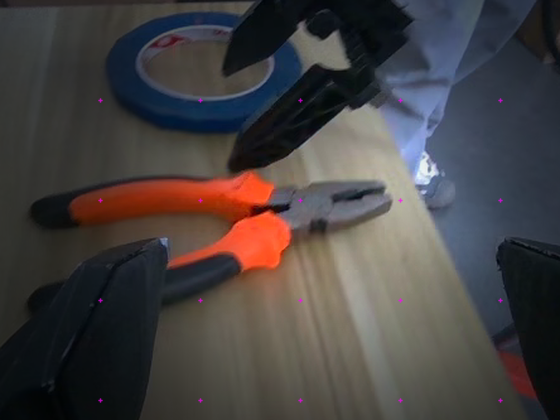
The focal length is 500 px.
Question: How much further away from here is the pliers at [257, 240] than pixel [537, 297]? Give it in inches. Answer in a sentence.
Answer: It's 4.7 inches farther away.

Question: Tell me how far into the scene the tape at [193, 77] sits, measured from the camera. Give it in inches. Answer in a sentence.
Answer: The camera is 11.8 inches from the tape at [193, 77].

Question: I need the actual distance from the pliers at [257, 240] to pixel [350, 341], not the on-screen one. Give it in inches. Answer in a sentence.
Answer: My estimate is 2.2 inches.

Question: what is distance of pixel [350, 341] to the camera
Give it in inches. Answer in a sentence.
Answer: It's about 7.7 inches away.

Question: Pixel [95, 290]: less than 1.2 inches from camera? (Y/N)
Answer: N

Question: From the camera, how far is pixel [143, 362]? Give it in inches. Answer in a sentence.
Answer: It's 3.4 inches away.

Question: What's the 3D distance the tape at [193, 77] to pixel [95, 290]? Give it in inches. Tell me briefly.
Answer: Roughly 9.7 inches in a straight line.

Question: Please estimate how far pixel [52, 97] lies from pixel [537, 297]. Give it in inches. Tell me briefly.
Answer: 10.4 inches

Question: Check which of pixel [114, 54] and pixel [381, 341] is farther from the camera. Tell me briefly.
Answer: pixel [114, 54]

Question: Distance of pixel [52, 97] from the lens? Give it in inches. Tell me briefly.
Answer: About 10.8 inches.

